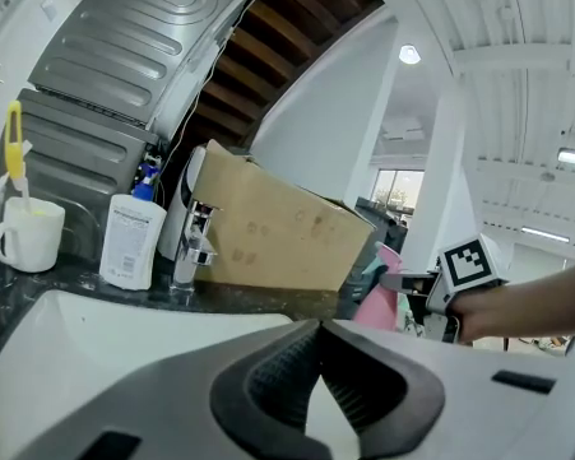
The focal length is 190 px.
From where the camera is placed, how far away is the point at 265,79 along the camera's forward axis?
5.290ft

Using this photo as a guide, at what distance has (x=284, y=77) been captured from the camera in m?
1.49

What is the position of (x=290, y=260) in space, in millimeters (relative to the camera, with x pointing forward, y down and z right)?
(528, 84, 6)

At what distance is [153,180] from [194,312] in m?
0.23

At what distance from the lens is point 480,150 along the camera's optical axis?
186.1cm

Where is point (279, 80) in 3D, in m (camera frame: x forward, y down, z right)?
(1.577, -1.415, -0.120)

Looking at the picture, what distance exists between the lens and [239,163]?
41.7cm

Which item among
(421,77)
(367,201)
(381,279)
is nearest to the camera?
(381,279)

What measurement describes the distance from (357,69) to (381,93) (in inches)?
16.48

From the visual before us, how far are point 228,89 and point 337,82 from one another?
1.10m

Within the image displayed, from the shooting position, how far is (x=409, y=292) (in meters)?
0.26

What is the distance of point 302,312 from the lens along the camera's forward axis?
1.399ft

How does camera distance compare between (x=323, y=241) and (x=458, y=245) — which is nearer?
(x=458, y=245)

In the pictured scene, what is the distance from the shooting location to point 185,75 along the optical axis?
1.719ft

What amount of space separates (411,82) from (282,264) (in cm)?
280.5

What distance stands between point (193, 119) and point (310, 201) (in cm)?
214.4

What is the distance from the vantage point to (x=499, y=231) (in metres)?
3.13

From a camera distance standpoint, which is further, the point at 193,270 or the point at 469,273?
the point at 193,270

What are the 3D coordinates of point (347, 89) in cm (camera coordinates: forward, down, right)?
(109.0, -96.1, 37.4)

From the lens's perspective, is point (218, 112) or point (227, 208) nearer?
point (227, 208)

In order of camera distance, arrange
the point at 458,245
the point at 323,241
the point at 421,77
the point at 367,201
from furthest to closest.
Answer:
the point at 421,77 → the point at 367,201 → the point at 323,241 → the point at 458,245

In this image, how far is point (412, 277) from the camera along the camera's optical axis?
259 millimetres

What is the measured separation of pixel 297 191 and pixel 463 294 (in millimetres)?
395
